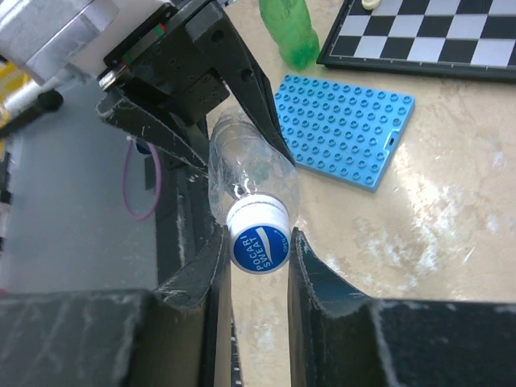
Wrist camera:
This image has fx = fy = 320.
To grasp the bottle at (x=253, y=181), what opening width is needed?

Approx. 0.052 m.

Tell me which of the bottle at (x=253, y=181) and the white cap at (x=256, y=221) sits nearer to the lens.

The white cap.

